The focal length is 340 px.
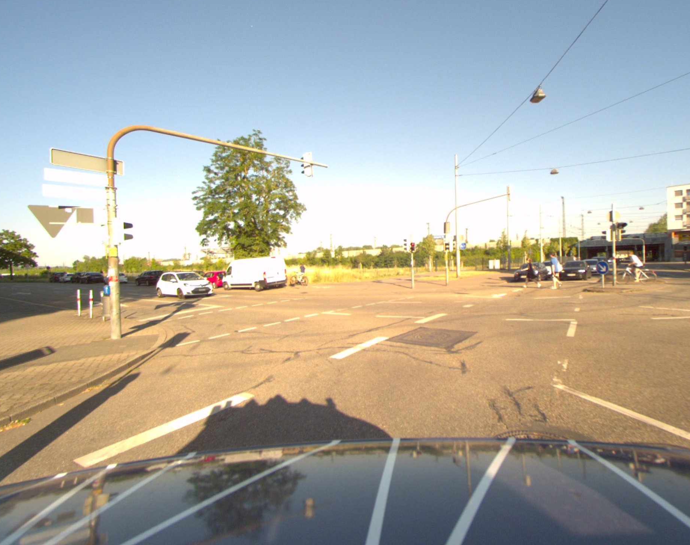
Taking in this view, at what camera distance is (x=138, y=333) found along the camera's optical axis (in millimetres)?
10924

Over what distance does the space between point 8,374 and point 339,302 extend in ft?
32.2

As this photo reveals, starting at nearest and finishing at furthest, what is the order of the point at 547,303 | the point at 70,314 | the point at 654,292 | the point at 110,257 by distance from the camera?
the point at 110,257
the point at 547,303
the point at 654,292
the point at 70,314

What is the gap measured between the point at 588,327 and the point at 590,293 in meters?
7.74

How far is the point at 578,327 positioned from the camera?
6.88 m

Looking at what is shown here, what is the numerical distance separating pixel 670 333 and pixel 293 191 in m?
34.8

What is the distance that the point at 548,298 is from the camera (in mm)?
12364

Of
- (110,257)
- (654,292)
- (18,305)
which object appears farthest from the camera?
(18,305)

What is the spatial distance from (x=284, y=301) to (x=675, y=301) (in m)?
15.5

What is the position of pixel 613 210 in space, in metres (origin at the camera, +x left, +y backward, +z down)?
(-13.74, -15.34, -3.14)

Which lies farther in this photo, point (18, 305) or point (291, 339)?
point (18, 305)

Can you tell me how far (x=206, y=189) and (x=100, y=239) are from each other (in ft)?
111

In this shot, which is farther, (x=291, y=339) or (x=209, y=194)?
(x=209, y=194)

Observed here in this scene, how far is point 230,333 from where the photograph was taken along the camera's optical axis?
9.53 m

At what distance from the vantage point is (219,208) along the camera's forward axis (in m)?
35.0

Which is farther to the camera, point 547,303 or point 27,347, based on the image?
point 547,303

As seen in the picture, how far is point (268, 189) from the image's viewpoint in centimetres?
3644

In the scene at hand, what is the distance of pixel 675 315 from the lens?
7.50 m

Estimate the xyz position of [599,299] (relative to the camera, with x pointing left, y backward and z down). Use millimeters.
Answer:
(-9407, -11209, 1022)

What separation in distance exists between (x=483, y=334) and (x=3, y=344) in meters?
11.6

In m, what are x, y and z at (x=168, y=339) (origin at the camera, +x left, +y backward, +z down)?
(4.38, -9.59, 1.72)

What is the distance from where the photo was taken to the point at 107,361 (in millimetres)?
7399

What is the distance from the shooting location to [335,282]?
30.3m
